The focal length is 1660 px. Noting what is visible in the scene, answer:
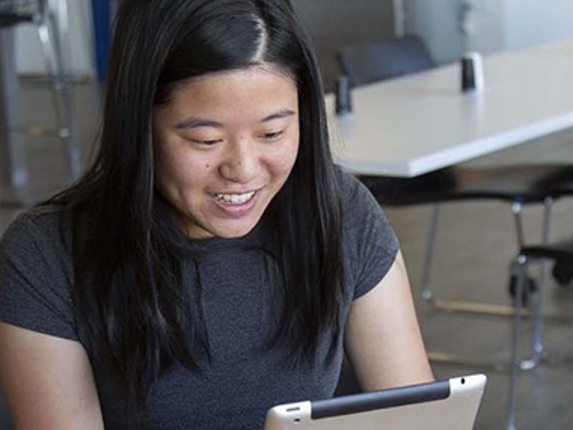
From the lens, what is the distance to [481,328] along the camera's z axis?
480cm

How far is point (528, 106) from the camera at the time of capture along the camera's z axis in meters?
4.21

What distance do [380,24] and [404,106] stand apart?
4793 mm

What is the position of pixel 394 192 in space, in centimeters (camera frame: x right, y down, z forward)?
(29, -6, 442)

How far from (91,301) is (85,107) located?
7207 mm

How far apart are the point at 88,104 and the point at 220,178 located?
7.32 m

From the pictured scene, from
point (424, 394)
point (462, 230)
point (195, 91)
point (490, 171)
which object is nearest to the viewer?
point (424, 394)

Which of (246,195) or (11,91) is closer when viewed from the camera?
(246,195)

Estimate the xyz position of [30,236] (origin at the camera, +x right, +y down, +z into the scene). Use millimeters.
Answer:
(-279, 24, 1853)

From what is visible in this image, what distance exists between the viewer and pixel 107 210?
1.84 metres

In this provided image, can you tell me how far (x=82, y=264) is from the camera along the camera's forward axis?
1.83 metres

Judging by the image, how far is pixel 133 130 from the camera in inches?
70.5

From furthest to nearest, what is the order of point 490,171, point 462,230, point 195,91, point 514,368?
point 462,230
point 490,171
point 514,368
point 195,91

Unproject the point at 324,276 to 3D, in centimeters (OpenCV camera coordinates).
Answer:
(4, 7, 192)

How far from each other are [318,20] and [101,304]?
7.51 metres

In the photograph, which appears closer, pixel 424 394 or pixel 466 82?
pixel 424 394

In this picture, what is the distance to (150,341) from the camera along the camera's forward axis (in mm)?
1837

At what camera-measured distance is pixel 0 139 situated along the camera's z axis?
22.8ft

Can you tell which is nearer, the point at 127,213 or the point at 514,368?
the point at 127,213

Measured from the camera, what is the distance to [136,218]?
1.83 m

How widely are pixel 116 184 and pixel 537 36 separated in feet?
26.1

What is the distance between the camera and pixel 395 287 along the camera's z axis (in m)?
1.99

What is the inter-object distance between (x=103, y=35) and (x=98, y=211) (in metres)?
8.52
